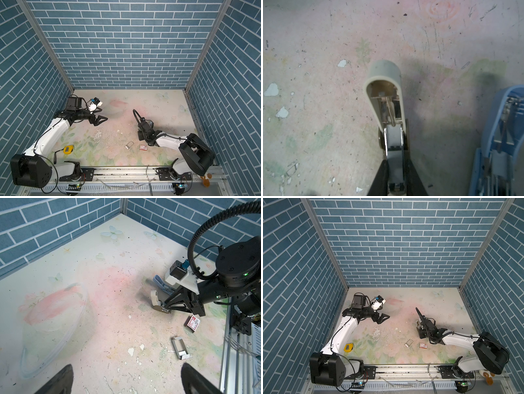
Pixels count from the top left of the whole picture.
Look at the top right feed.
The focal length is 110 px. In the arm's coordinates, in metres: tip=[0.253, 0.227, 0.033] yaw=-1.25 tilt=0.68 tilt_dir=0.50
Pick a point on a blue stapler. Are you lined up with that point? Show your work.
Blue stapler: pixel (515, 119)
Where the gripper would land if lowered straight down: (394, 165)
Gap right in the picture ≈ 0.102 m
Gap up in the picture ≈ 0.037 m
Picture right, in the arm's axes = (cos(yaw), sin(yaw)) = (cos(-1.25), sin(-1.25)) = (0.315, -0.949)
Picture up, in the arm's axes = (-sin(yaw), cos(yaw)) = (0.949, 0.315)
Move = gap right · picture right + gap up · picture up = 0.102 · (0.315, -0.949) + 0.037 · (0.949, 0.315) = (0.067, -0.085) m
New position = tip + move = (0.253, 0.227) + (0.067, -0.085) = (0.320, 0.142) m
Distance to move = √(0.067² + (-0.085)²) = 0.108 m
Lined up (within 0.02 m)? 0.108 ≥ 0.02, so no
